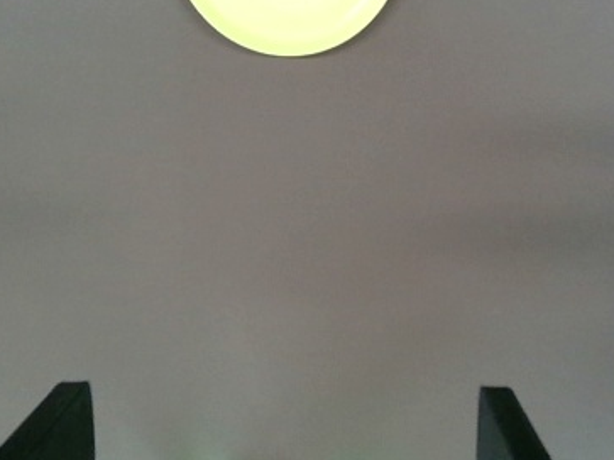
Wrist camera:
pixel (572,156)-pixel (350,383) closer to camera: pixel (572,156)
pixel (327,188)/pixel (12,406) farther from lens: pixel (12,406)
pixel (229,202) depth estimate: 24 in
